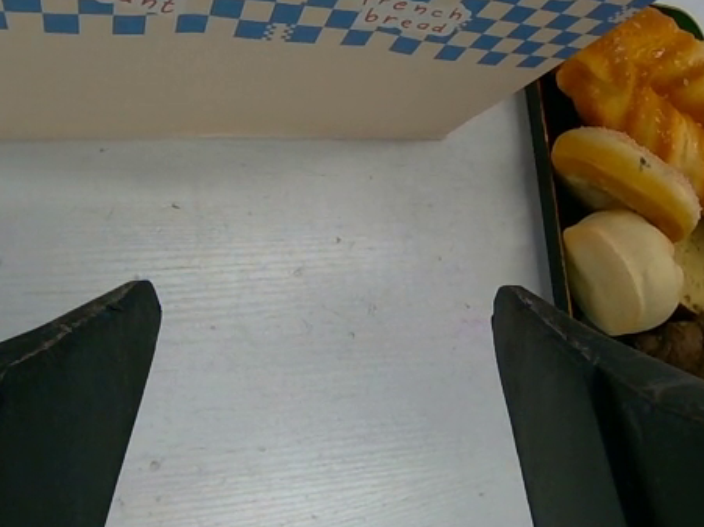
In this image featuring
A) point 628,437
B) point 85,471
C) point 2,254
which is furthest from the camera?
point 2,254

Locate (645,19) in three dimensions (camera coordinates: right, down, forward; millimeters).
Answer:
(187, -156, 382)

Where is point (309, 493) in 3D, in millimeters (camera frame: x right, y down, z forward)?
(-23, 123, 334)

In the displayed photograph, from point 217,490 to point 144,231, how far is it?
138 mm

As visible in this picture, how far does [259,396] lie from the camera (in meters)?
0.33

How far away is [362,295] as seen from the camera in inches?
14.26

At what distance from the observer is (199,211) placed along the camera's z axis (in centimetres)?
33.0

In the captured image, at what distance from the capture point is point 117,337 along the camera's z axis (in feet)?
0.41

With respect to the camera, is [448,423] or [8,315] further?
[448,423]

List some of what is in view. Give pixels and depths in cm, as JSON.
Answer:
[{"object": "bag", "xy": [248, 3], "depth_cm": 21.0}]

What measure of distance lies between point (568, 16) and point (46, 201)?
25.9cm

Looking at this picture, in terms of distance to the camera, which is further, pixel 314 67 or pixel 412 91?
pixel 412 91

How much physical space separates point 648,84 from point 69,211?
0.36 meters

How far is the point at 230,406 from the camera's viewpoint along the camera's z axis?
0.32 meters

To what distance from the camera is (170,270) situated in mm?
321

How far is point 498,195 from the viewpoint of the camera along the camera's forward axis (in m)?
0.41

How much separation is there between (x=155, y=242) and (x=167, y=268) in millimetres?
15

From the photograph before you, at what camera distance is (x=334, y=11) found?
0.22m
